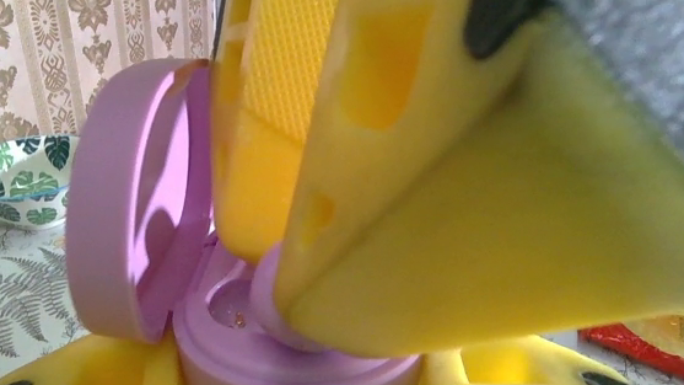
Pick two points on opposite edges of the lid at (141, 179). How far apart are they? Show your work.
Physical span ≈ 3.8 cm
Edges: (131, 339), (149, 61)
Span in pixels = √((149 - 131)² + (339 - 61)²) = 279 px
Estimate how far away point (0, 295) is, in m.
0.357
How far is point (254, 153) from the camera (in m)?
0.070
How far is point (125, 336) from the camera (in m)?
0.062
